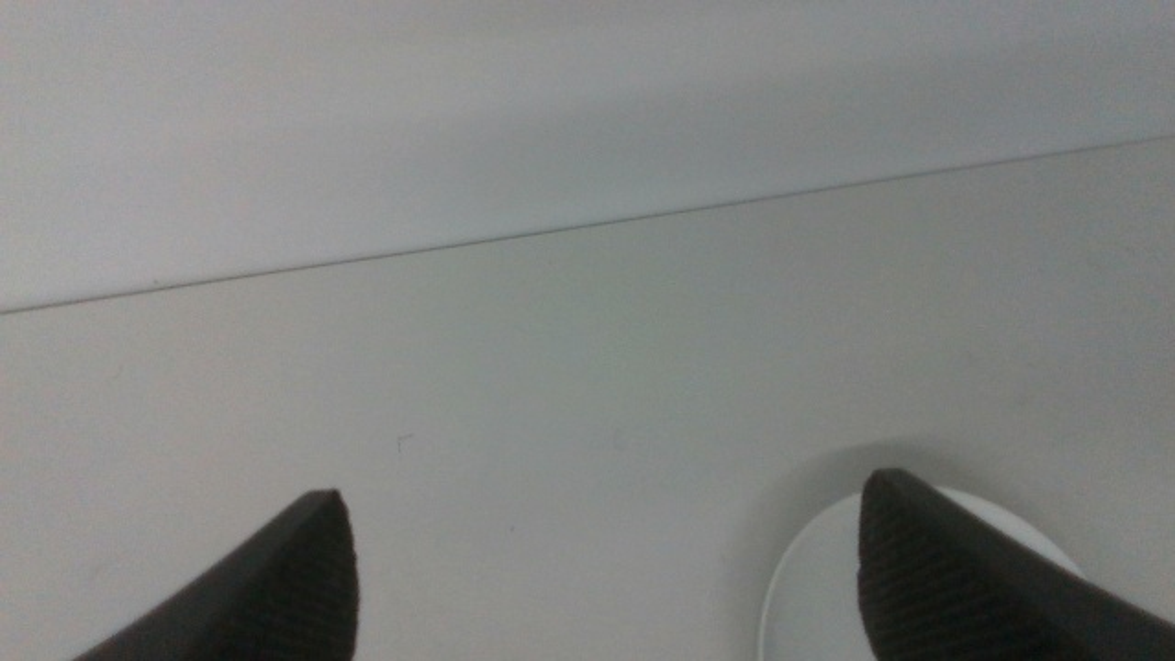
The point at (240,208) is 6.7 centimeters above the table.
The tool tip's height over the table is 30.2 centimeters.
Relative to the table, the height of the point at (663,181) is 4.7 centimeters.
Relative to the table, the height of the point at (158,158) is 10.6 centimeters.
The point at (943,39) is 13.3 centimeters above the table.
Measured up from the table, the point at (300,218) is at 5.4 centimeters.
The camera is 41.7 centimeters above the table.
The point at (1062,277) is 0.0 centimeters above the table.
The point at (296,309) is 0.0 centimeters above the table.
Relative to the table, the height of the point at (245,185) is 8.2 centimeters.
